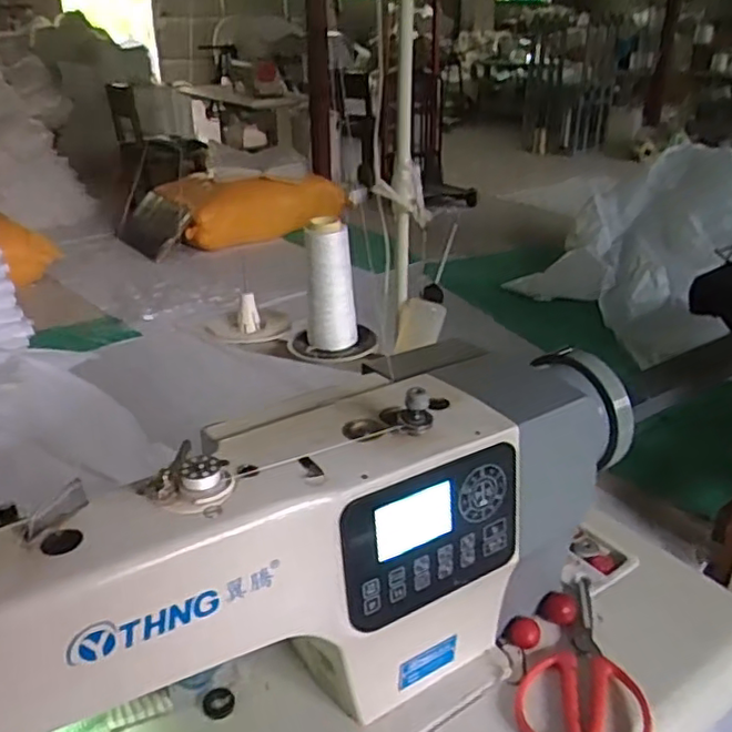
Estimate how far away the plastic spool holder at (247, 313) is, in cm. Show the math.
Edge pixels: (249, 292), (249, 334)
Real size ≈ 6.0 cm
Size in pixels = 334 − 292 = 42 px
Focal length ≈ 680 px
Depth = focal length × real size / size in pixels = 680 × 6.0 / 42 = 97.1 cm
